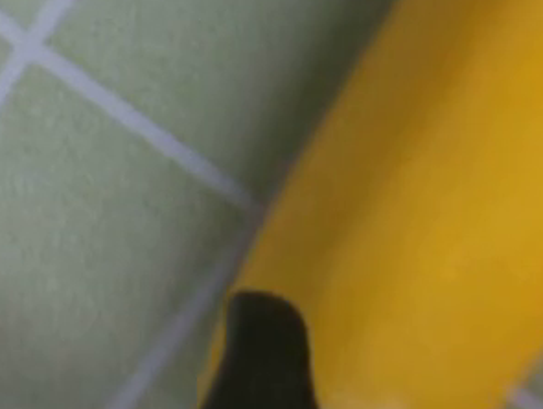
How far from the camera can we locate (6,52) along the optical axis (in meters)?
0.161

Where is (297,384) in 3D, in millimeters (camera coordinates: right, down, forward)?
(2, 15, 92)

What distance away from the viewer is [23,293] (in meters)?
0.166

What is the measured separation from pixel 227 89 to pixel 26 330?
4.8cm

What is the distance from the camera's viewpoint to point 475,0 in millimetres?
123

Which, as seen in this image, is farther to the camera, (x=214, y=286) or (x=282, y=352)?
(x=214, y=286)

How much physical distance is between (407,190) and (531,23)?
0.071 ft

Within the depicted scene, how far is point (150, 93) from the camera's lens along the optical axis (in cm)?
16.2

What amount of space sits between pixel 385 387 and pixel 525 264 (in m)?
0.020

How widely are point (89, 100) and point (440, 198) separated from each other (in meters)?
0.062

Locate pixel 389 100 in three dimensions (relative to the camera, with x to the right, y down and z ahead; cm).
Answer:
(1.3, -1.2, 12.9)

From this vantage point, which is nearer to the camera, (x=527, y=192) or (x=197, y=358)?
(x=527, y=192)

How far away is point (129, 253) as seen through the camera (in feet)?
0.540

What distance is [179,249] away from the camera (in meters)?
0.164

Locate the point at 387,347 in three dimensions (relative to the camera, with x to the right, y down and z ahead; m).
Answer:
(0.013, 0.016, 0.126)

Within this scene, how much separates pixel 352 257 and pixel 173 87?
0.048 m

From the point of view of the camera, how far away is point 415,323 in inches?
4.92

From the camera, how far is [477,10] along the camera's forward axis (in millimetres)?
123

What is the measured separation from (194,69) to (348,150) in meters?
0.038

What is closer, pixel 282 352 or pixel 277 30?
pixel 282 352

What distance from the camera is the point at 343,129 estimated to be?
5.27 inches
